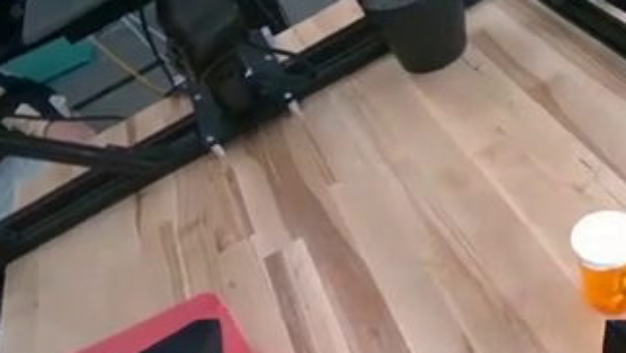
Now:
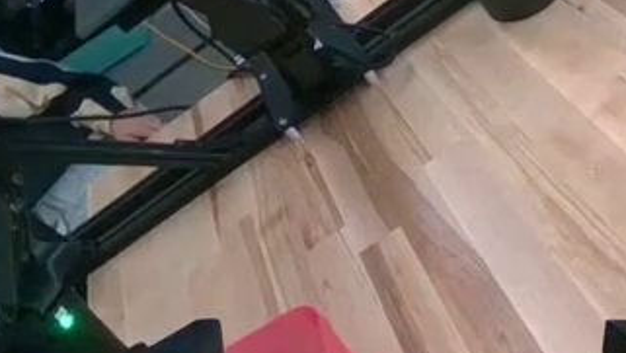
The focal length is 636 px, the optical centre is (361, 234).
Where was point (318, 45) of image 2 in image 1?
[249, 73]
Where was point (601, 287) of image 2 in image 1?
[460, 295]
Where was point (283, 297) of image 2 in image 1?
[191, 293]
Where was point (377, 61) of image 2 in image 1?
[301, 94]
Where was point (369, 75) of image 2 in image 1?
[292, 105]
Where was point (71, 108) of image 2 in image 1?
[6, 110]
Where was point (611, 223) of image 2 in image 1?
[475, 244]
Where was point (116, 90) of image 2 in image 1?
[54, 99]
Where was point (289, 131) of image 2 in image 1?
[215, 148]
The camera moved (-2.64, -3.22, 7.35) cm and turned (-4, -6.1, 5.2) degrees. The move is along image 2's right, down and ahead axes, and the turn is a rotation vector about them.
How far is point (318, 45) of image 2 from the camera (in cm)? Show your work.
In image 1: (249, 73)
Lens distortion: small
Without the rotation = (249, 73) rotated by (4, 6.1, -5.2) degrees = (300, 35)
Shift in x = 300 - 318 = -18 px
Pixels from centre = 300 - 361 = -61 px
Depth = (focal length * move right - pixels from centre * move ahead) / shift = (636 * (-2.64) - (-61) * 7.35) / (-18) = (-1679.04 - (-448.35)) / (-18) = -1230.69 / (-18) = 68.4 cm
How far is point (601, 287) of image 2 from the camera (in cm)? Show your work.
In image 1: (460, 295)
Lens distortion: small
Without the rotation = (460, 295) rotated by (4, 6.1, -5.2) degrees = (533, 239)
Shift in x = 533 - 601 = -68 px
Pixels from centre = 533 - 361 = 172 px
Depth = (focal length * move right - pixels from centre * move ahead) / shift = (636 * (-2.64) - 172 * 7.35) / (-68) = (-1679.04 - 1264.2) / (-68) = -2943.24 / (-68) = 43.3 cm
